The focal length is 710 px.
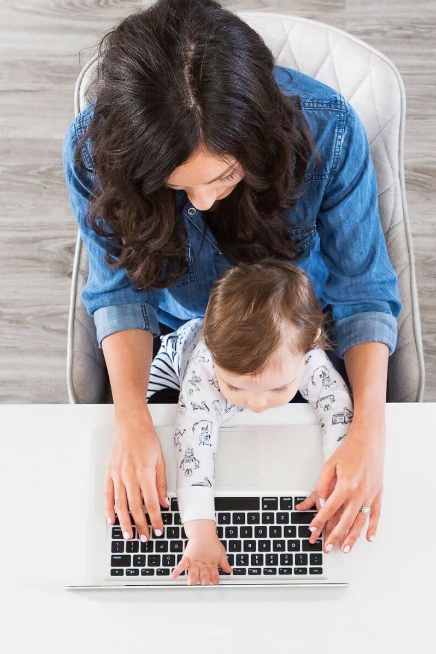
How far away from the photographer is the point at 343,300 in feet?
3.46

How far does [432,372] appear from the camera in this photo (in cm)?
166

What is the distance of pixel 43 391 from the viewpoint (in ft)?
5.54

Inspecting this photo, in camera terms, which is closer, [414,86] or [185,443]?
[185,443]

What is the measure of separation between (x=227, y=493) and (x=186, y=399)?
14 cm

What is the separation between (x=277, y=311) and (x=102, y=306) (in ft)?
1.00

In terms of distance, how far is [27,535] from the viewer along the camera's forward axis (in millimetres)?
919

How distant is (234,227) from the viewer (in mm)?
990

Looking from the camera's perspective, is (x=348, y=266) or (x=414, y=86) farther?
(x=414, y=86)

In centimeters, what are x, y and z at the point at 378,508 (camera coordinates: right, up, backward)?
(20, -23, -91)

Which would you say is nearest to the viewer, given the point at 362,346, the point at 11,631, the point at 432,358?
the point at 11,631

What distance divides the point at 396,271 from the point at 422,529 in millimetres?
425

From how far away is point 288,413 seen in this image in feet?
3.20

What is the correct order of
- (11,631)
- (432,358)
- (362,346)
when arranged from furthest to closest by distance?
(432,358), (362,346), (11,631)

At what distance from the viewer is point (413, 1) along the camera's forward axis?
74.6 inches

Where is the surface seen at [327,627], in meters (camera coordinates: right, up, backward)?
(0.13, -0.36, -0.86)

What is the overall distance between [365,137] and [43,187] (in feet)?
3.42

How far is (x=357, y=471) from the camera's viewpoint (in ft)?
2.96

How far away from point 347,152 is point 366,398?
0.34 metres

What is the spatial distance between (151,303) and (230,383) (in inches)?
9.4

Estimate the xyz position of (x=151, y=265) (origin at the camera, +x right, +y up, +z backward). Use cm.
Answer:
(-9, 9, -100)

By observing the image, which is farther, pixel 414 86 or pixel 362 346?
pixel 414 86

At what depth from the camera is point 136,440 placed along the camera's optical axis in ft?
3.11
